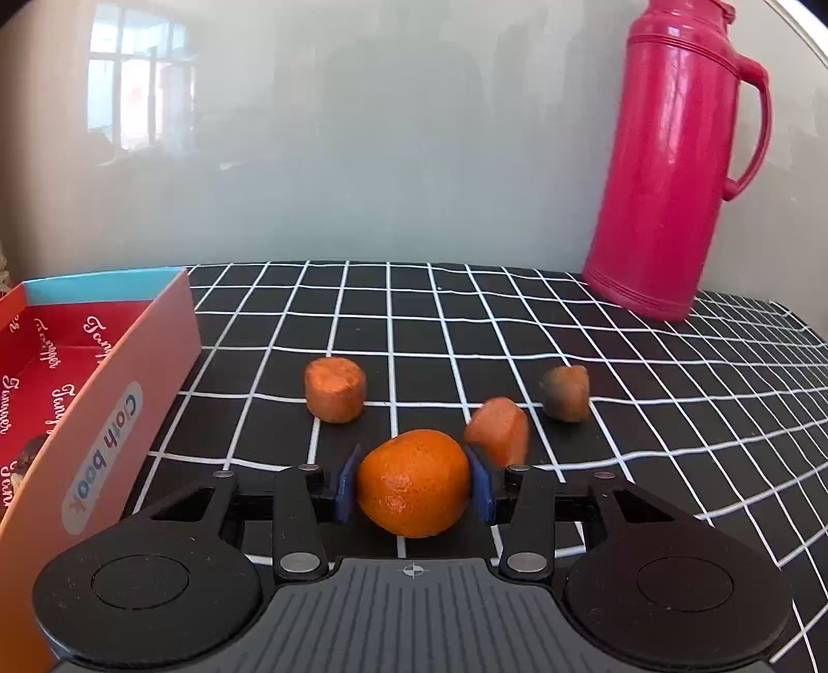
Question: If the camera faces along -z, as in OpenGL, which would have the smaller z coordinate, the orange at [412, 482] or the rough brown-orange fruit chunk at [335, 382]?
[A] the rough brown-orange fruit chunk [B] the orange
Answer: [A]

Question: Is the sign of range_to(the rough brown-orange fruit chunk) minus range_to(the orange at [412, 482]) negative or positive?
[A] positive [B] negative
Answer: [A]

